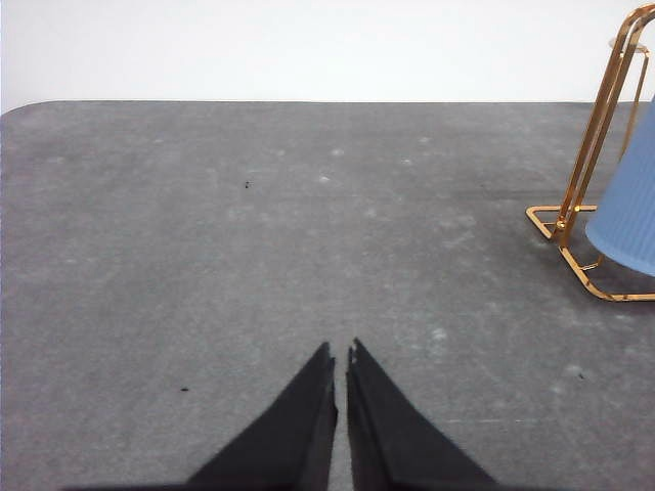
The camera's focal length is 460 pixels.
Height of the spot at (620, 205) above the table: 2.8 inches
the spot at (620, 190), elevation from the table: 3.1 inches
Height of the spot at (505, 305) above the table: 0.0 inches
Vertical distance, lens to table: 8.1 inches
